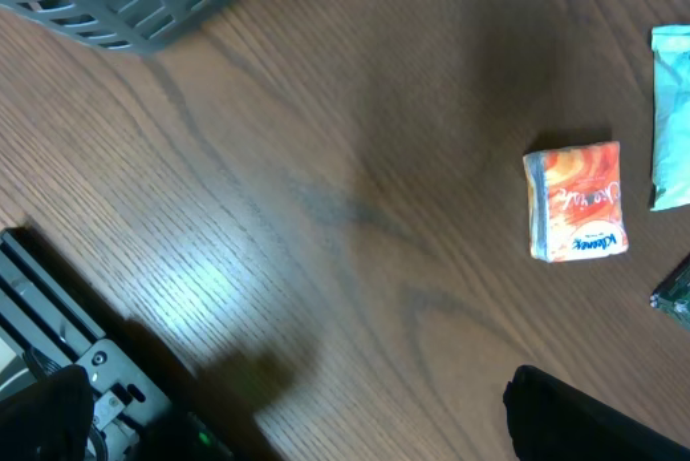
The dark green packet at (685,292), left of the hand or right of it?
right
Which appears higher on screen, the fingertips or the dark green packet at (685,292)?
the dark green packet at (685,292)
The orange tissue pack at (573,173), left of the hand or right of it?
right
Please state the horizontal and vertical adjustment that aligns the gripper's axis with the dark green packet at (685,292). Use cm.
right by 26.3 cm; down by 8.6 cm
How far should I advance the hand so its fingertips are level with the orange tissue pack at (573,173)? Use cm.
19.0 cm
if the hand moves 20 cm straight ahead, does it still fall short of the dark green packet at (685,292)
no
